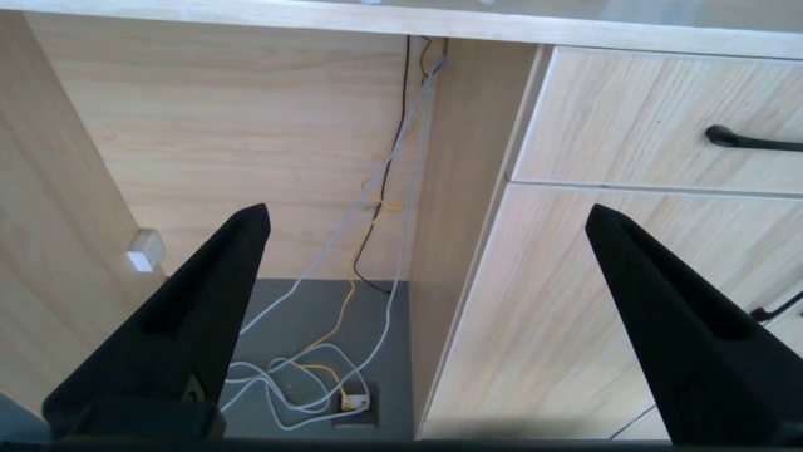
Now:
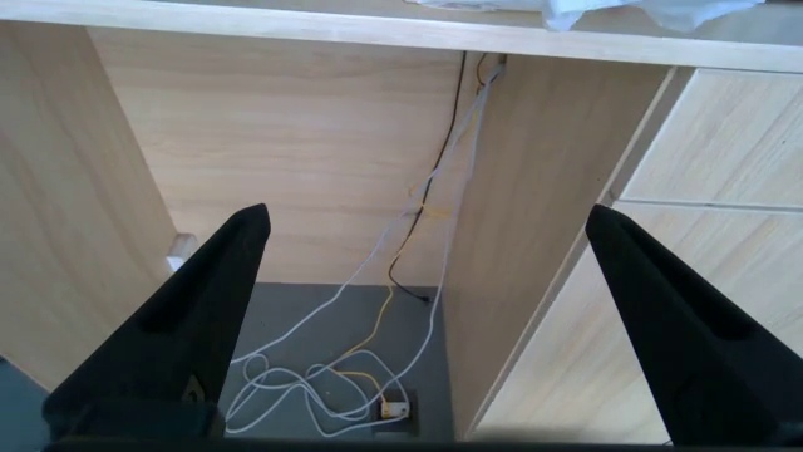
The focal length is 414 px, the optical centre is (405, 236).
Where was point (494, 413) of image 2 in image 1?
[442, 403]
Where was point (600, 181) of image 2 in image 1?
[498, 164]
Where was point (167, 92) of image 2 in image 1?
[115, 85]
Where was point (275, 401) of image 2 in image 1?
[235, 394]
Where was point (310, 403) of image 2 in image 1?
[270, 396]
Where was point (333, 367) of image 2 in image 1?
[295, 360]
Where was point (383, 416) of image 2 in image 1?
[343, 408]
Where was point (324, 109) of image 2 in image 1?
[274, 102]
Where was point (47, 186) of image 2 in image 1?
out of view
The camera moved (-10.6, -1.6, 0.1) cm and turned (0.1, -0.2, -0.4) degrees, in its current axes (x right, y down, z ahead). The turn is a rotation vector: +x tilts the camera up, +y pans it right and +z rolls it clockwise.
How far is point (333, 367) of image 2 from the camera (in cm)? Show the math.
In image 1: (295, 360)
Lens distortion: small
Corrected for the turn = (295, 360) rotated by (-0.1, 0.2, 0.4) degrees = (296, 360)
Disparity in x = 296 - 333 = -37 px
Pixels from centre = 296 - 405 = -109 px
Depth = (focal length * move right - pixels from centre * move ahead) / disparity = (414 * (-10.6) - (-109) * 0.1) / (-37) = (-4388.4 - (-10.9)) / (-37) = -4377.5 / (-37) = 118.3 cm
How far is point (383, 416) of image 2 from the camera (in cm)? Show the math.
In image 1: (343, 408)
Lens distortion: small
Corrected for the turn = (343, 408) rotated by (-0.1, 0.2, 0.4) degrees = (343, 408)
Disparity in x = 343 - 383 = -40 px
Pixels from centre = 343 - 405 = -62 px
Depth = (focal length * move right - pixels from centre * move ahead) / disparity = (414 * (-10.6) - (-62) * 0.1) / (-40) = (-4388.4 - (-6.2)) / (-40) = -4382.2 / (-40) = 109.6 cm
